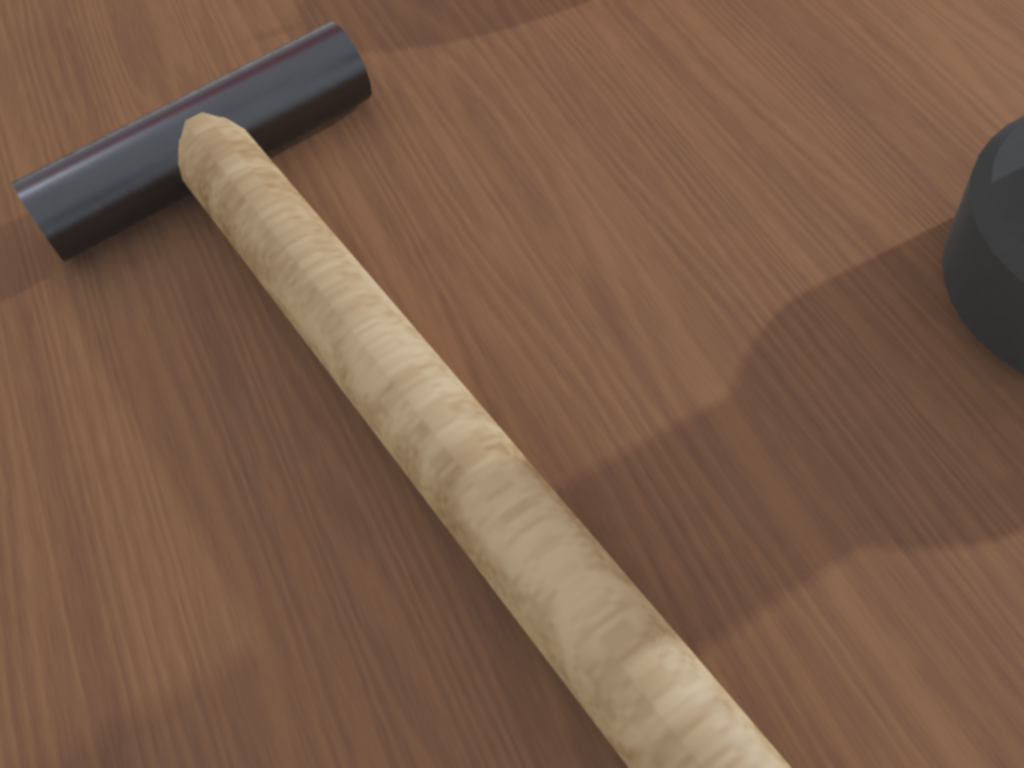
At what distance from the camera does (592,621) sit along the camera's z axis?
20.3 cm

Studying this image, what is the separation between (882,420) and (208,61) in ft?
0.854

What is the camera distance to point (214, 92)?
1.009 ft

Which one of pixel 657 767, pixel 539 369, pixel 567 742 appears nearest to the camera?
pixel 657 767

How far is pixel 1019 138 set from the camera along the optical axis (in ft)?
0.826

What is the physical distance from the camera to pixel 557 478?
0.823 ft

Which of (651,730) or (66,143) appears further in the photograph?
(66,143)

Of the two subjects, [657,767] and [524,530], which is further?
[524,530]

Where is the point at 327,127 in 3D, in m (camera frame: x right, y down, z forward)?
(-0.061, -0.085, 0.333)

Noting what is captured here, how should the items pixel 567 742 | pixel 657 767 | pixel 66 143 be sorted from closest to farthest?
pixel 657 767 < pixel 567 742 < pixel 66 143

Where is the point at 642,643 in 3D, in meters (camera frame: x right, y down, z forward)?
(0.026, 0.052, 0.199)

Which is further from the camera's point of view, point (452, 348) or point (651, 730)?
point (452, 348)

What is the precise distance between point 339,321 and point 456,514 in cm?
6.2

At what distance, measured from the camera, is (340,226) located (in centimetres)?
30.7

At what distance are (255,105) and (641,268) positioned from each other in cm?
12.9

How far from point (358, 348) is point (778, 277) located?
0.387 feet

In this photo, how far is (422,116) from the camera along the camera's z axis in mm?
331

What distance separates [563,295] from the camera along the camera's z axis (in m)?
0.283

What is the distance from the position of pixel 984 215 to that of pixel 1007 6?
133 mm

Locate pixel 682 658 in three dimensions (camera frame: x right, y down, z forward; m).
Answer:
(0.034, 0.055, 0.199)

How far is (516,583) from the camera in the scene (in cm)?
21.3

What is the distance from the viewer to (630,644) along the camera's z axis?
20.0 centimetres

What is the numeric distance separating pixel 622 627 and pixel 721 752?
0.030 meters
